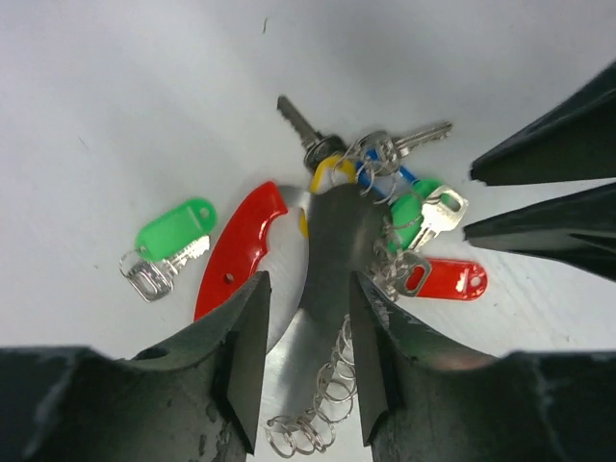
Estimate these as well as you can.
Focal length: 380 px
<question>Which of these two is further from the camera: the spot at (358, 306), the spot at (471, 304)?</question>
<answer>the spot at (471, 304)</answer>
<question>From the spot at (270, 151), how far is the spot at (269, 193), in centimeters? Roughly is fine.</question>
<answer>My estimate is 2 cm.</answer>
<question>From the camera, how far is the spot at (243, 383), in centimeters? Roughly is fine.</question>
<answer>Roughly 9 cm from the viewpoint.</answer>
